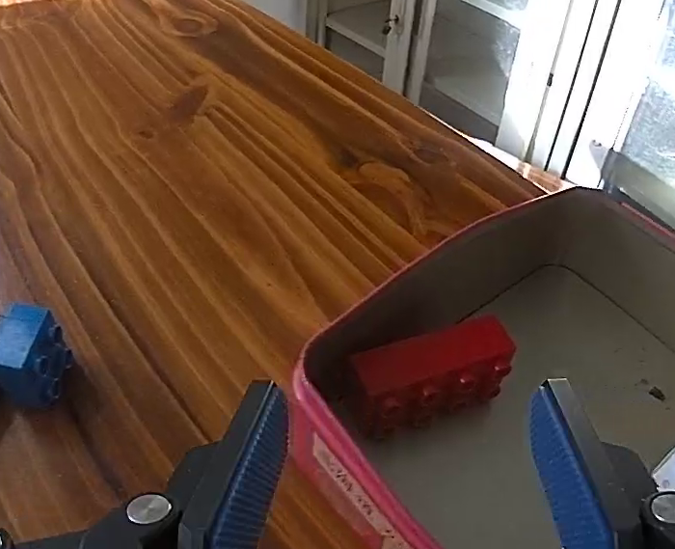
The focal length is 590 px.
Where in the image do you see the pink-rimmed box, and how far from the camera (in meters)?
(405, 547), 0.160 meters

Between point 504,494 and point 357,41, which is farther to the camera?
point 357,41

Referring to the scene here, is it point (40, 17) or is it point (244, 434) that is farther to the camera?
point (40, 17)

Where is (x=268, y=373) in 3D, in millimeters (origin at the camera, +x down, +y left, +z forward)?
(42, 30, 249)

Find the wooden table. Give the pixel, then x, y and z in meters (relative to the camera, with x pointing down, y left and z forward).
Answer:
(28, 176), at (-0.058, 0.195, 0.331)

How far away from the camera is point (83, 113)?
1.250ft

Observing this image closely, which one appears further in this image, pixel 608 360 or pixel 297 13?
pixel 297 13

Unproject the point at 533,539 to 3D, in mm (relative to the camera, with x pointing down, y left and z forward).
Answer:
(101, -71, 198)

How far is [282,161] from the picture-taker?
0.353 metres

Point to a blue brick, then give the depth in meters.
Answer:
(31, 355), 0.210 meters

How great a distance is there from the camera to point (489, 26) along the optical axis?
112.0cm

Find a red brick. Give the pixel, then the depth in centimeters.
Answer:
(434, 373), 21.1 centimeters

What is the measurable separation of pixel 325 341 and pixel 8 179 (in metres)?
0.256

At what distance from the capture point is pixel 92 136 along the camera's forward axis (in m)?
0.362

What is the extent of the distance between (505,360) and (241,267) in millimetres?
137

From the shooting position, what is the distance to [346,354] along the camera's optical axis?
8.20 inches

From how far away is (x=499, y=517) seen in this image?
0.671 ft

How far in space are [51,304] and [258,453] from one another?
0.677ft

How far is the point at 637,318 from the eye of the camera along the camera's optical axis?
0.273m

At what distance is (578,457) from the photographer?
88 mm

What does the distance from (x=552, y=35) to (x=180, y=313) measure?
95.2 centimetres
